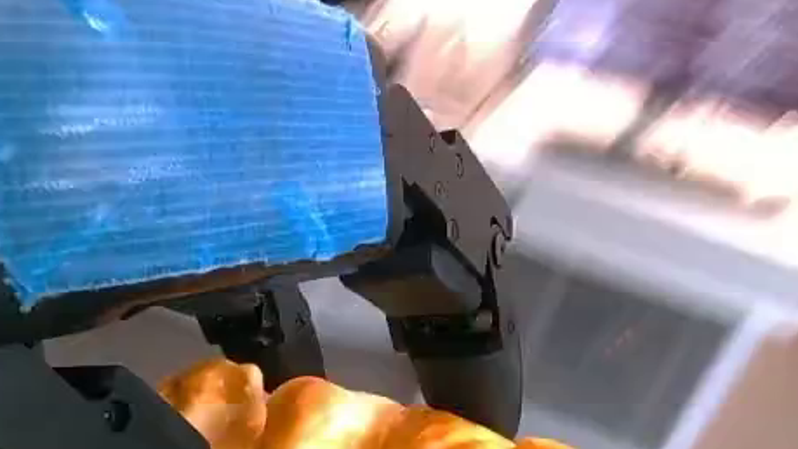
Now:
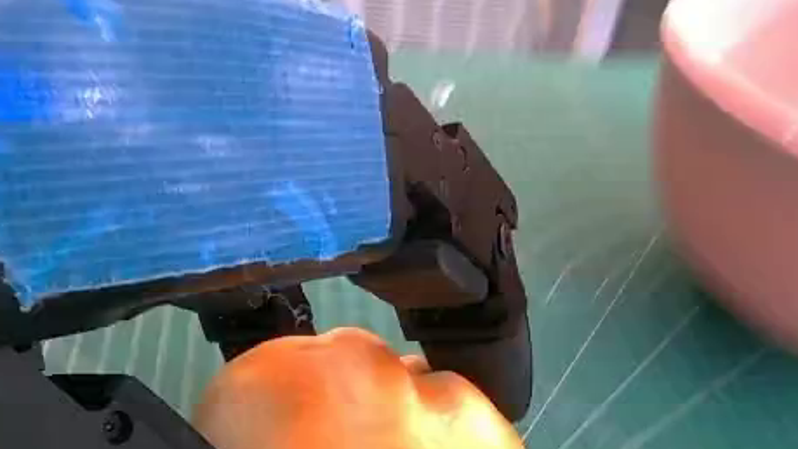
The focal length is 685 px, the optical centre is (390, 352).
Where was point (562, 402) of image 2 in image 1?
out of view
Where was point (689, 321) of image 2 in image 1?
out of view
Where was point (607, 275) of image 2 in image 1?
out of view
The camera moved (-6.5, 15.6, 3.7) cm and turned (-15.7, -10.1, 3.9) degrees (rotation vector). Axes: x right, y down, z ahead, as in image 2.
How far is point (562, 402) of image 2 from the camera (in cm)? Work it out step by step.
Match in image 1: out of view, so can't triangulate
Depth ≈ 23.5 cm
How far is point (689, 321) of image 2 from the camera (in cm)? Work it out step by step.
Match in image 1: out of view, so can't triangulate
Depth ≈ 27.1 cm
